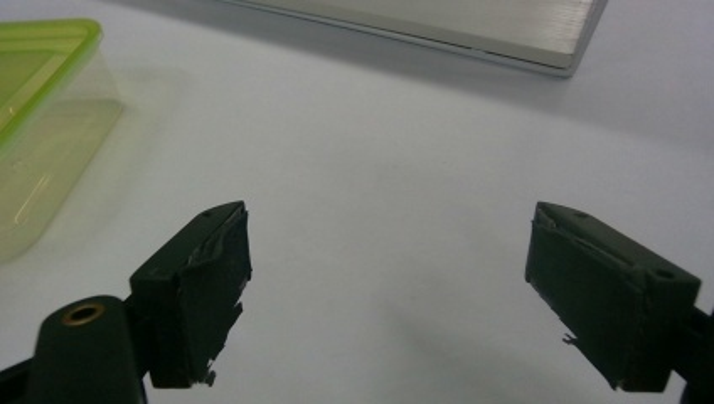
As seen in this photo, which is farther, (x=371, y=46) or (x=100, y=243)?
(x=371, y=46)

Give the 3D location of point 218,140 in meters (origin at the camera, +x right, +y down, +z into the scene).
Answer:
(-0.084, -0.037, 0.221)

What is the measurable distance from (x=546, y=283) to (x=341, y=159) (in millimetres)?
137

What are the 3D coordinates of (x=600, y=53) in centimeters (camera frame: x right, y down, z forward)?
(16.1, -9.8, 23.9)

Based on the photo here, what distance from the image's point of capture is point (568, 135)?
199 millimetres

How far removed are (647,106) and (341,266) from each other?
0.196 m

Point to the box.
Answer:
(41,127)

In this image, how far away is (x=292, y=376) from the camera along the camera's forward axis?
0.461 ft

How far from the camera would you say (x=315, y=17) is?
0.291m

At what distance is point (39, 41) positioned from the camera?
214 mm

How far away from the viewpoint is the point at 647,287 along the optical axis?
6.1 cm

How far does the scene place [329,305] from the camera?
0.155 metres

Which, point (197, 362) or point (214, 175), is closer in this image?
point (197, 362)

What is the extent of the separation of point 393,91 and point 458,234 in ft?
0.361

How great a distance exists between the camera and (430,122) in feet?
0.707

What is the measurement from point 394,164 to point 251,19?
201mm

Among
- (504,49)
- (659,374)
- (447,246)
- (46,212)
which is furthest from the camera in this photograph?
(504,49)

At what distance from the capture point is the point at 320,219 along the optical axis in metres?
0.181
